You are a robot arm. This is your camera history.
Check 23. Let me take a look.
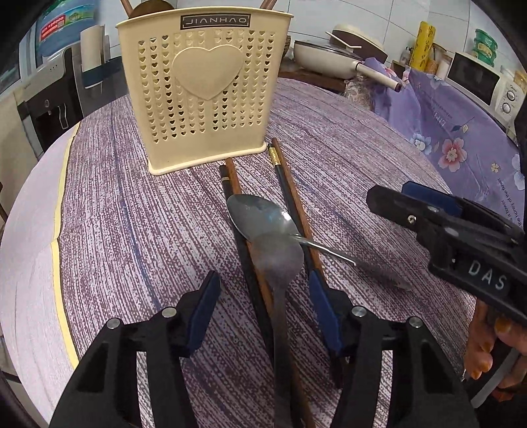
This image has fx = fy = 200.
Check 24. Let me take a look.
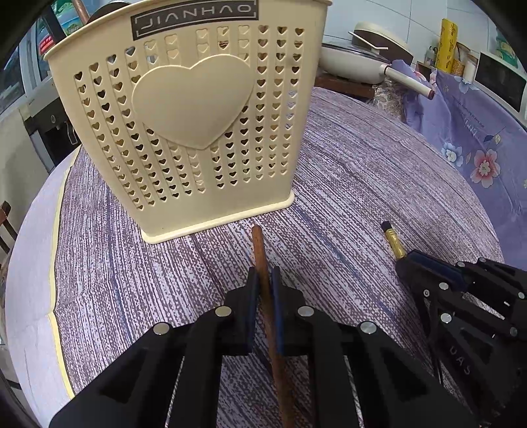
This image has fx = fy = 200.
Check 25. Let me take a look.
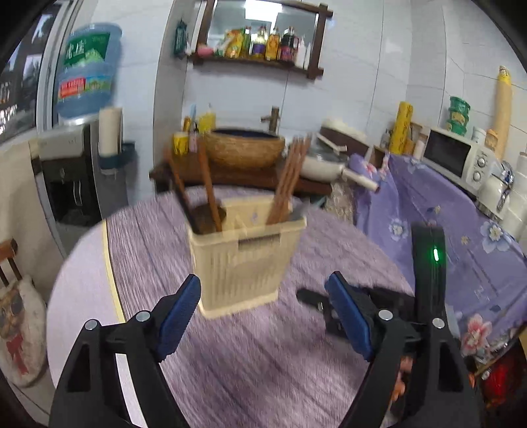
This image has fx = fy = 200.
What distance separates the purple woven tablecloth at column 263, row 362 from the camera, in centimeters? about 22.3 cm
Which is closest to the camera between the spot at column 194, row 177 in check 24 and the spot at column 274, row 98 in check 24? the spot at column 274, row 98 in check 24
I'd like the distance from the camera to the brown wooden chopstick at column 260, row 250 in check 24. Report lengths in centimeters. about 13.6 cm
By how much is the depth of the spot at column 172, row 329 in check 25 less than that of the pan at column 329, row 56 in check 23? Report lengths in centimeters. 42.4 cm
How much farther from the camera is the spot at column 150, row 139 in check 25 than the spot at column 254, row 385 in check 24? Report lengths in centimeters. 62.3 cm
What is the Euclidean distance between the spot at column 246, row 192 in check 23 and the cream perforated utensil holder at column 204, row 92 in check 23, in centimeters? about 9.5 cm
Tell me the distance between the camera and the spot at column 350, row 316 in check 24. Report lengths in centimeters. about 11.1 cm
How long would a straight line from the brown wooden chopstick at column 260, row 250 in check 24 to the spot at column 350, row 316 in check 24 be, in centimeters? about 7.5 cm
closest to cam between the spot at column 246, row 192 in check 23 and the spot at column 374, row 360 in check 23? the spot at column 374, row 360 in check 23
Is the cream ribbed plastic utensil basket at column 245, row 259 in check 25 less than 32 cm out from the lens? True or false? true
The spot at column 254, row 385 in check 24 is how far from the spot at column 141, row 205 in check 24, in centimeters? about 13.1 cm
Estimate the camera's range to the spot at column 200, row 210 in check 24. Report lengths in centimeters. about 13.7 cm
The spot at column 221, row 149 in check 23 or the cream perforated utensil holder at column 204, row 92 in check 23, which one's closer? the cream perforated utensil holder at column 204, row 92 in check 23
